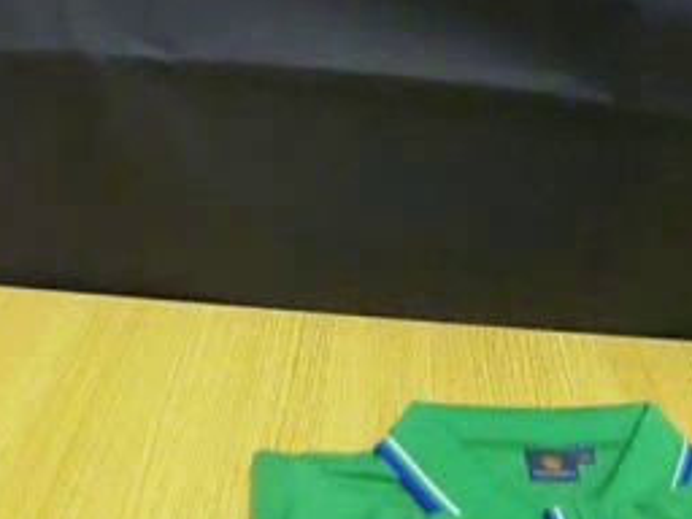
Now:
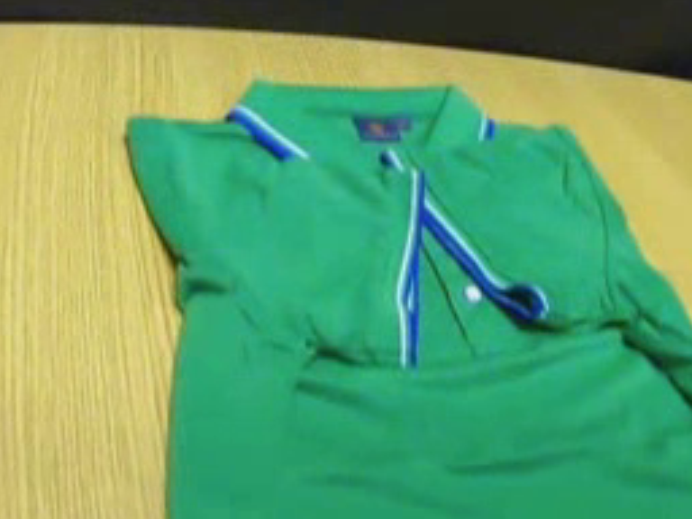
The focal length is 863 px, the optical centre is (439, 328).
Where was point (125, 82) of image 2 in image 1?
[272, 389]
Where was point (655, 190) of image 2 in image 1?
out of view
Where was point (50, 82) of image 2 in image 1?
[189, 382]
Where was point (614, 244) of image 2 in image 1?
out of view
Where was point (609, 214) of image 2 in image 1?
out of view
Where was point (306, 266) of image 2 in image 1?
out of view
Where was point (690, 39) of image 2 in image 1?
out of view
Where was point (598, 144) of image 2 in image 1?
out of view
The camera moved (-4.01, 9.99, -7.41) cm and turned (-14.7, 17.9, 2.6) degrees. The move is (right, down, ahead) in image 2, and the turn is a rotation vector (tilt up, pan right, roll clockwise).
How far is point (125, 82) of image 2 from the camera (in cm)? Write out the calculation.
Match in image 1: (272, 389)
Lens distortion: too large to triangulate
Depth ≈ 49.8 cm
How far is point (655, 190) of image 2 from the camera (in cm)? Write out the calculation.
Match in image 1: out of view, so can't triangulate
Depth ≈ 56.2 cm
